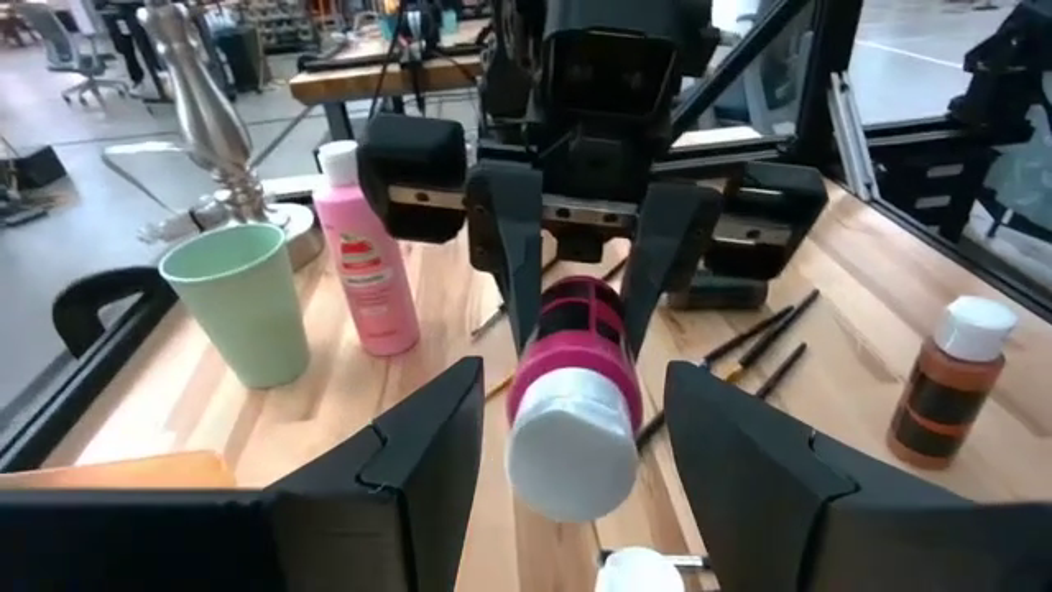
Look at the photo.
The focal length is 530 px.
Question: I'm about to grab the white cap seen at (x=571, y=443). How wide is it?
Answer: 2.5 centimetres.

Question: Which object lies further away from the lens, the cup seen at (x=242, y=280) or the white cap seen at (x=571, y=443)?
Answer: The cup.

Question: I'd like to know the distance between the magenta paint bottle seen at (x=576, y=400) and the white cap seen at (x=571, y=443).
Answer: 0.9 centimetres.

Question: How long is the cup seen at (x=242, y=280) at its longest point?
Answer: 12.2 centimetres.

